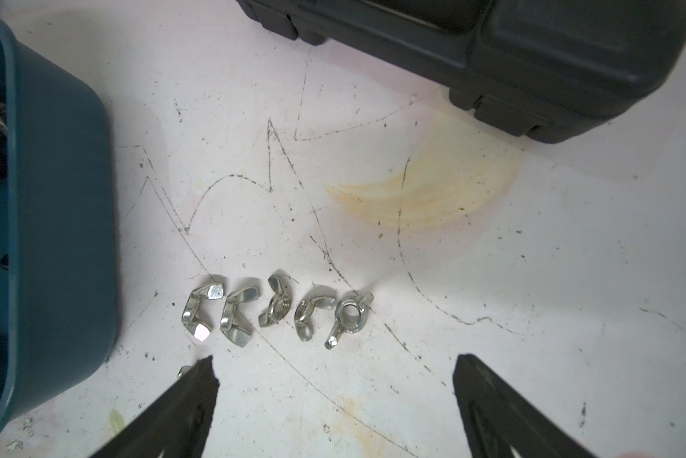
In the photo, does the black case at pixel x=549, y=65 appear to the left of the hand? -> No
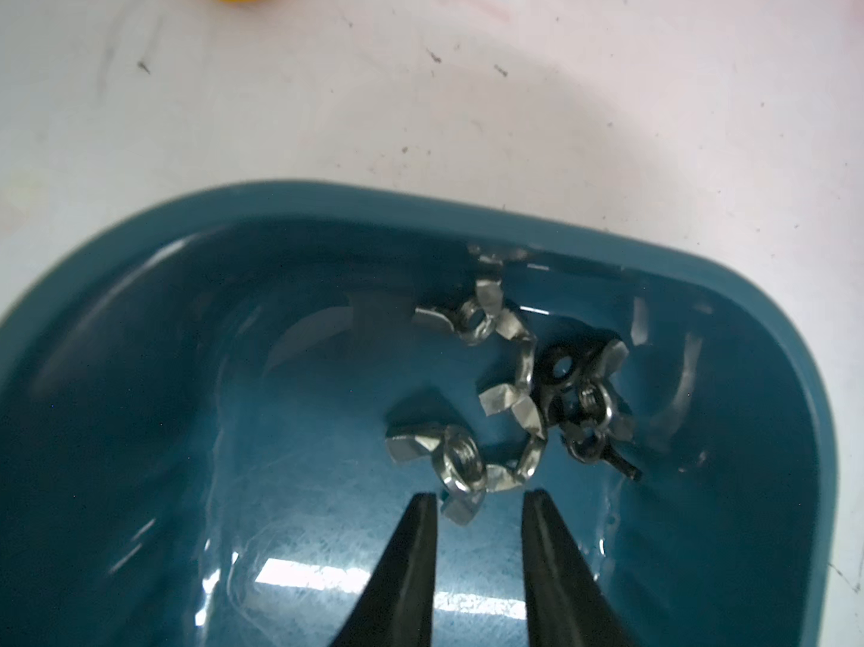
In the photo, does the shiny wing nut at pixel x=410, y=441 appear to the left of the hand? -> Yes
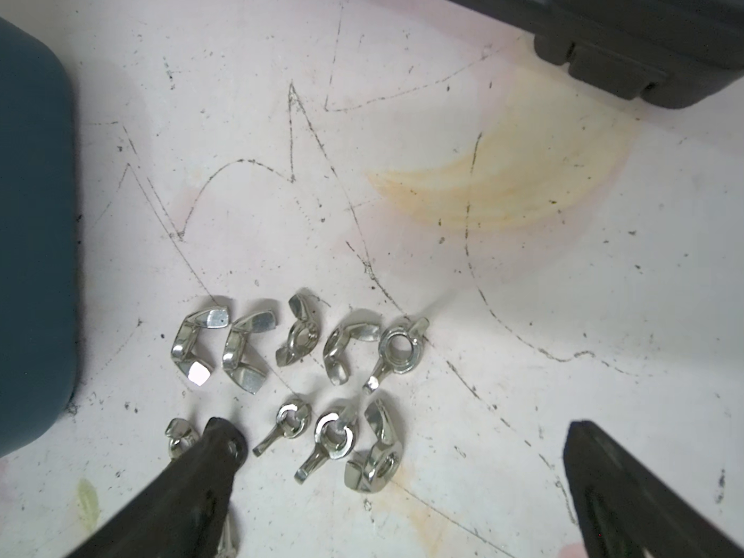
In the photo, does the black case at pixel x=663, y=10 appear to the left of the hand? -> No
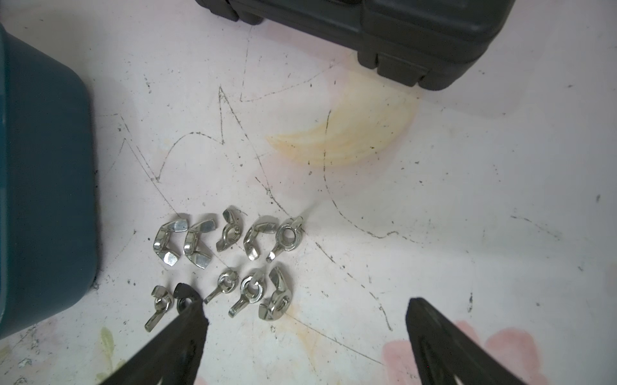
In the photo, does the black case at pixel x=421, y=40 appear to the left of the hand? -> No
